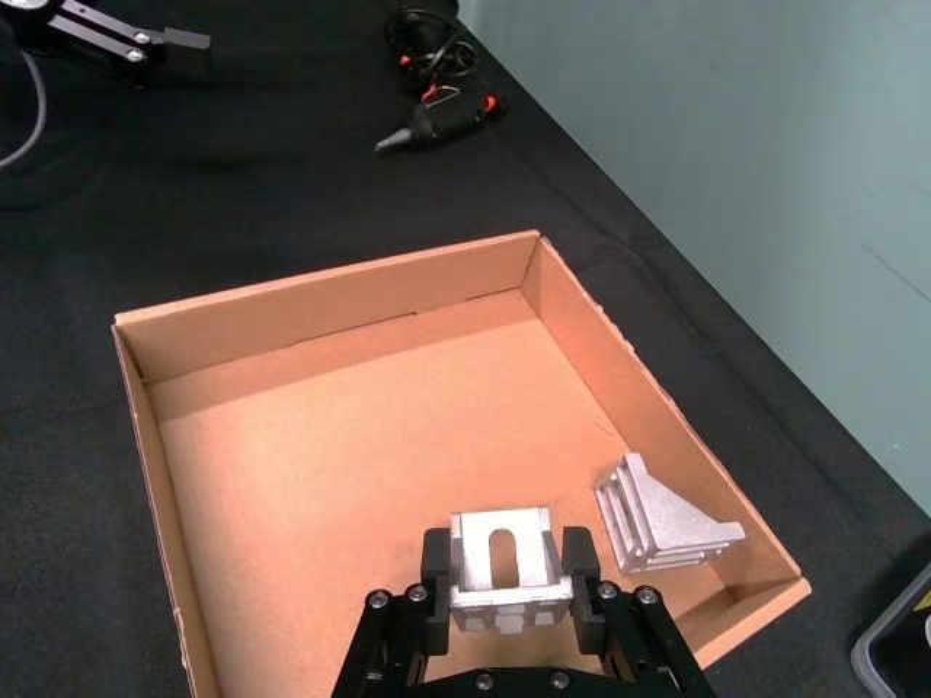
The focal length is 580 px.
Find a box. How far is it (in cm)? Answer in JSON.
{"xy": [322, 413], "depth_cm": 25.4}
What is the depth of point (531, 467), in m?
0.260
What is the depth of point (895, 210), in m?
0.498
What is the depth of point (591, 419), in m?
0.283
